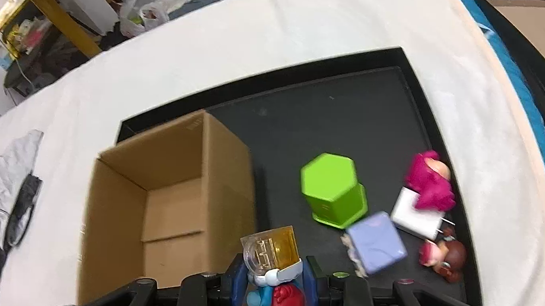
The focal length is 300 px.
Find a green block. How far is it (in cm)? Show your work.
Pixel: (333, 189)
Edges: (307, 200), (358, 181)
Span in pixels = √((358 - 307)² + (200 - 181)²) = 54 px
Real span ≈ 4.8 cm
Depth = focal length · real span / span in pixels = 300 · 4.8 / 54 = 26.7 cm
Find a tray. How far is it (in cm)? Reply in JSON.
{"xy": [406, 119], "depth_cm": 31.5}
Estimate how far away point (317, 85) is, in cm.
36.5
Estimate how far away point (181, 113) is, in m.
0.410
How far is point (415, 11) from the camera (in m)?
0.367
